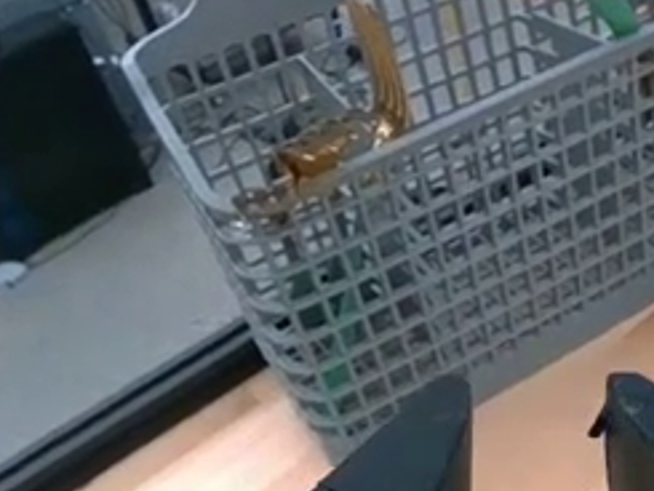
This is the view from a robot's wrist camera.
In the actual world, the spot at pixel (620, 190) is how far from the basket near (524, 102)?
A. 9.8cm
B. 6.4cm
B.

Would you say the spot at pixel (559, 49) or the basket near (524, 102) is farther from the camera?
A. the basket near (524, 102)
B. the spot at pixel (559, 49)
B.

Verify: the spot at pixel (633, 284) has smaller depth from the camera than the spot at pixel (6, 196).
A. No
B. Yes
B.

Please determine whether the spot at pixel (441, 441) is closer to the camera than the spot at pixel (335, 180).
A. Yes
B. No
A.

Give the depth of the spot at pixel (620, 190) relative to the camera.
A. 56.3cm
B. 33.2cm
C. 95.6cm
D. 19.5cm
B.

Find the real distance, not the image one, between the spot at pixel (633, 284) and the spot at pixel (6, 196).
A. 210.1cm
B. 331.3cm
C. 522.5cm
A.

